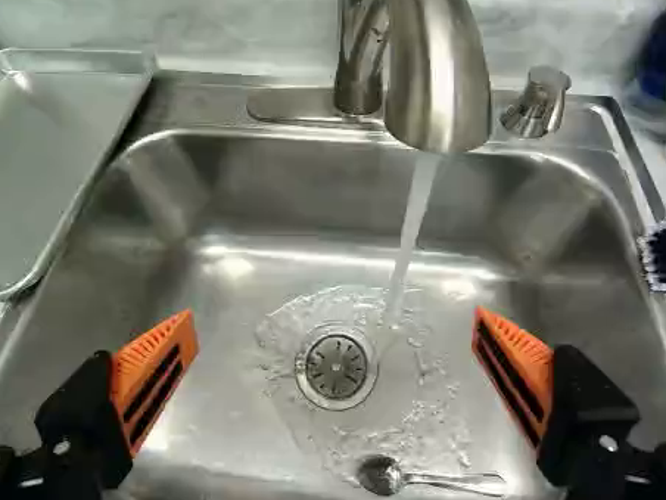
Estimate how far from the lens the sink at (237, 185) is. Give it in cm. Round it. 47 cm
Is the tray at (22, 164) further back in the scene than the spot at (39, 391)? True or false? True
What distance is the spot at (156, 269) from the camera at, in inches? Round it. 19 in
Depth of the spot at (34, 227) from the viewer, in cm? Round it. 34 cm
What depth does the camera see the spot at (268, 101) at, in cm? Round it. 42 cm
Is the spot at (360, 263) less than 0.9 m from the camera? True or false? True
